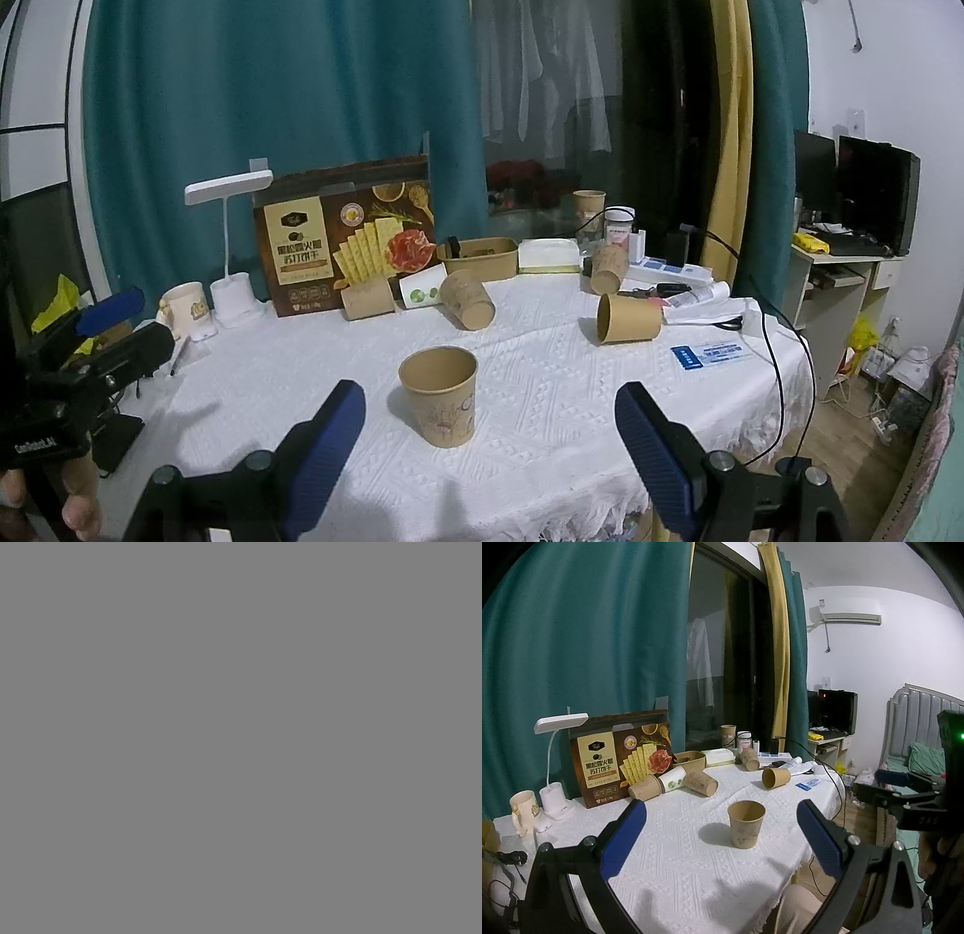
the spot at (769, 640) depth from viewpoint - 116.1 cm
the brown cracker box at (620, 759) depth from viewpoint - 49.5 cm
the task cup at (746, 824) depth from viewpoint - 31.0 cm
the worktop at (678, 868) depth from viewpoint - 28.6 cm
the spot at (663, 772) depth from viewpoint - 61.3 cm
